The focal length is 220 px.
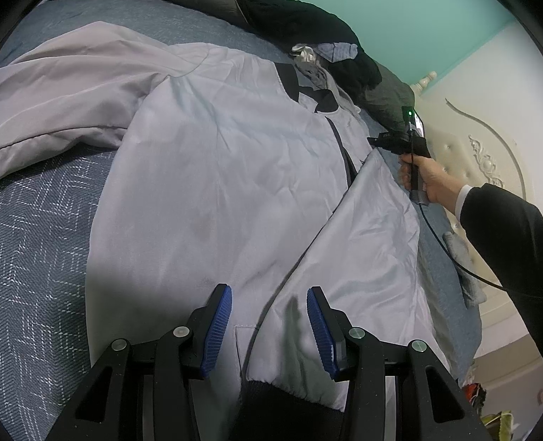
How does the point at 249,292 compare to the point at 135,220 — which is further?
the point at 249,292

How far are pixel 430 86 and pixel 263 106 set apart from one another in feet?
5.042

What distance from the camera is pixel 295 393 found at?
0.322 ft

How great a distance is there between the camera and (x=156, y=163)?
113 mm

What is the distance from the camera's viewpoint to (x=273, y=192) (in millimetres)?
169

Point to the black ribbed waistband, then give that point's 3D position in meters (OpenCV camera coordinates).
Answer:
[264, 391], at (-0.003, 0.093, 0.092)

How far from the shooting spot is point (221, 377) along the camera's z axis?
0.087 m

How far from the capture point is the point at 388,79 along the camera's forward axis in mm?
811

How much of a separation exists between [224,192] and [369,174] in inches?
8.87

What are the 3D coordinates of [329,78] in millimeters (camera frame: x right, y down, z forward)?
(190, -471, 593)

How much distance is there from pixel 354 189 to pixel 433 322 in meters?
0.256

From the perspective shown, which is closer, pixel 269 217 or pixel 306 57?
pixel 269 217

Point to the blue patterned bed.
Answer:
(38,239)

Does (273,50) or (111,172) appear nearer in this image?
(111,172)

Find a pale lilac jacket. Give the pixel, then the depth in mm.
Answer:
(211,190), 135 mm

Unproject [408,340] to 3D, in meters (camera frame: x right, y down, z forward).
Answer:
(0.156, 0.133, 0.185)

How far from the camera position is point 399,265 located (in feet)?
0.763

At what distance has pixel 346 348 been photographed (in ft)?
0.225

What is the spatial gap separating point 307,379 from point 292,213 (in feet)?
0.395

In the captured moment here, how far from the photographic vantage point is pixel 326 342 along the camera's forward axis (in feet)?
0.243
